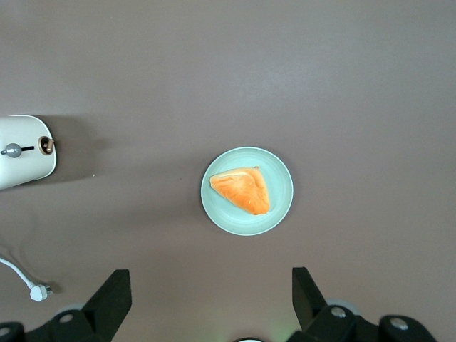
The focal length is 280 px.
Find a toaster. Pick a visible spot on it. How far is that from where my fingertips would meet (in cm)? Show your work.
Where the fingertips would meet: pixel (213, 265), depth ≈ 15.5 cm
Toaster: pixel (28, 160), depth ≈ 51.4 cm
Forward = object depth - fingertip depth = 51.4 - 15.5 = 35.9 cm
Right of the fingertips ≈ -37.3 cm
Down from the fingertips ≈ -7.4 cm
Total distance = √(forward² + right² + down²) = √(35.9² + (-37.3)² + (-7.4)²) = 52.3 cm
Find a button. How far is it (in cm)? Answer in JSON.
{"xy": [12, 149], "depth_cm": 46.2}
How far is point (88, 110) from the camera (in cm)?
58.3
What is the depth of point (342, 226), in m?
0.638
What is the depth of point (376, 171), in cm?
61.4
